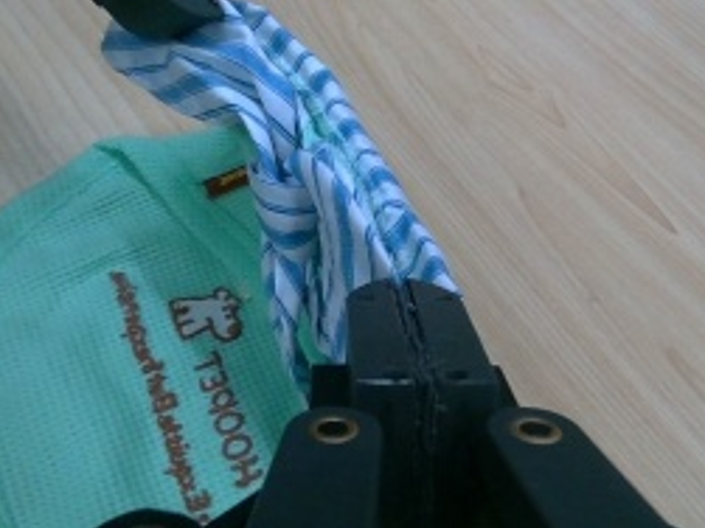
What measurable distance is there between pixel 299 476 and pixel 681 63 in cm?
35.6

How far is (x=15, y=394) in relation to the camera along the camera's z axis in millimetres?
182

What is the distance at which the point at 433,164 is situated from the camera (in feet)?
0.876

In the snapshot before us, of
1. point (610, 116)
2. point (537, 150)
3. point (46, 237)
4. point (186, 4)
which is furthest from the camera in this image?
point (610, 116)

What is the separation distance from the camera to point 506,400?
0.270 ft

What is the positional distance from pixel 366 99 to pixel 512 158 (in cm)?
7.1

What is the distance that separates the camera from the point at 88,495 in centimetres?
17.1

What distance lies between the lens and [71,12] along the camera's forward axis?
0.274 meters

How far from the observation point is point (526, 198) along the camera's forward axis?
267 mm

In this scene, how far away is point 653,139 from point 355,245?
235mm

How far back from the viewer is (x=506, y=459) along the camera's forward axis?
0.066 metres

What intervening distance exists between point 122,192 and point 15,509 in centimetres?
11.0

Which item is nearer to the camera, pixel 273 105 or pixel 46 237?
pixel 273 105

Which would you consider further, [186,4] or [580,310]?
[580,310]

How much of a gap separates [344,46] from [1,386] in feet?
0.680

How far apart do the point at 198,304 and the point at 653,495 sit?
17.1 cm

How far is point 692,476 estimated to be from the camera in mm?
215

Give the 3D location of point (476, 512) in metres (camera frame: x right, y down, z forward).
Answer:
(0.016, 0.033, 0.078)

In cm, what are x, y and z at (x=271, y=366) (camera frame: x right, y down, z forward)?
(-2.7, 3.4, 20.0)

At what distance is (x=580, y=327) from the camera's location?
0.238m

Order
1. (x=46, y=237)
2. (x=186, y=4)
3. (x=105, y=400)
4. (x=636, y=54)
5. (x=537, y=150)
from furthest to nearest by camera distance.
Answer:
(x=636, y=54)
(x=537, y=150)
(x=46, y=237)
(x=105, y=400)
(x=186, y=4)

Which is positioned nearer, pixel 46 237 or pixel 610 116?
pixel 46 237

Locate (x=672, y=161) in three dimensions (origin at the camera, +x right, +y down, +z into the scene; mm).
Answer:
(154, -49, 297)
